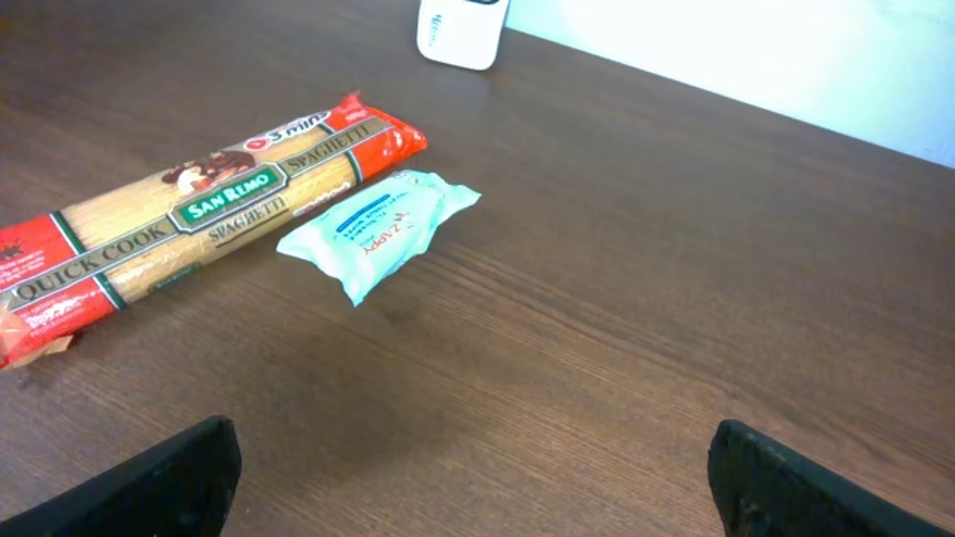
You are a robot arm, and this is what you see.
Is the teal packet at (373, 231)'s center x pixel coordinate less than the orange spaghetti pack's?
No
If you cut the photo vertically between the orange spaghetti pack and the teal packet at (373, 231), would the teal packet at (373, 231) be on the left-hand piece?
No
